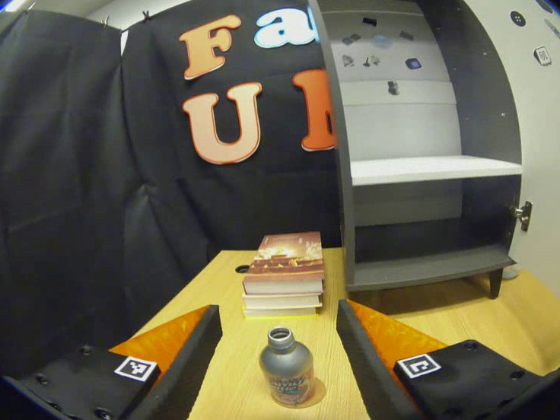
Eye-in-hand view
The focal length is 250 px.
The estimated distance from the bottle @ column 287, row 369 to the books @ column 284, row 275 is 285 mm.
By my estimate, the bottle @ column 287, row 369 is 237 mm from the camera.
The estimated distance from the cabinet @ column 422, row 149 to point column 281, row 267 is 519 mm.
